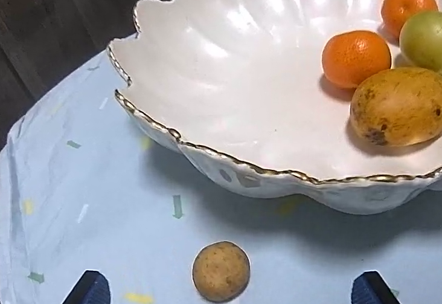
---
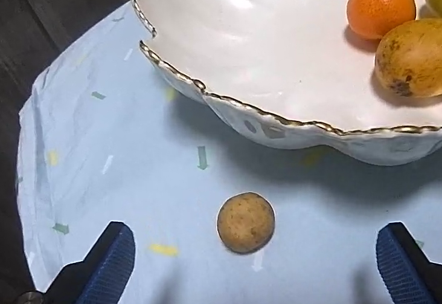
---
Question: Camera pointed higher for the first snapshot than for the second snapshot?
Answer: yes

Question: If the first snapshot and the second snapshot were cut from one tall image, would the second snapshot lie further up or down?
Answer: down

